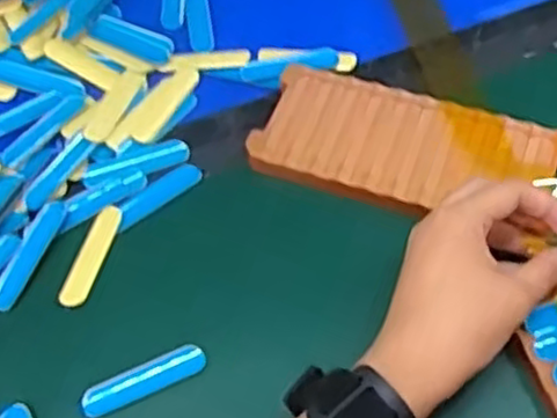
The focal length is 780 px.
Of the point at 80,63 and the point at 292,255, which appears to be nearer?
the point at 292,255

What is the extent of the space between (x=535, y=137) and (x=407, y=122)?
7.4 centimetres

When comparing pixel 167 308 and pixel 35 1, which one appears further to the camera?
pixel 35 1

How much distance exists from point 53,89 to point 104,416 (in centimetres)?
21.8

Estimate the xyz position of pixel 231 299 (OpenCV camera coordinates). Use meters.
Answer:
(-0.025, 0.048, 0.419)

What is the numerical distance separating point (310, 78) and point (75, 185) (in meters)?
0.15

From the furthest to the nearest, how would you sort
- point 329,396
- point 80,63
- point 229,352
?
point 80,63
point 229,352
point 329,396

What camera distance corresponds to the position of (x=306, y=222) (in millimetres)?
436

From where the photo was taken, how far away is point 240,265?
428 millimetres

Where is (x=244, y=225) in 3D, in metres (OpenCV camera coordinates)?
(-0.019, 0.009, 0.443)

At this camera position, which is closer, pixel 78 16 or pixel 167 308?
pixel 167 308

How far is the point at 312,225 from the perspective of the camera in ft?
1.42

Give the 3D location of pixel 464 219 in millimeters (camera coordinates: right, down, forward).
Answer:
(87, 5, 362)

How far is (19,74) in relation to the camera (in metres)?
0.52

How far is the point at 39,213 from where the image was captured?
45.4 centimetres

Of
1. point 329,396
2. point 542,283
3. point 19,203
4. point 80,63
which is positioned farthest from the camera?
point 80,63

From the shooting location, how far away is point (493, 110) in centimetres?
45.7

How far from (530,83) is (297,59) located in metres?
0.15

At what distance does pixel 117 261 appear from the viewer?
0.44 metres

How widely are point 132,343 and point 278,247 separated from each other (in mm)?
93

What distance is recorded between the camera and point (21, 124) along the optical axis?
0.49 meters

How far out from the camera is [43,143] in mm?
481

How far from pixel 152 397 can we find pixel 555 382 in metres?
0.20
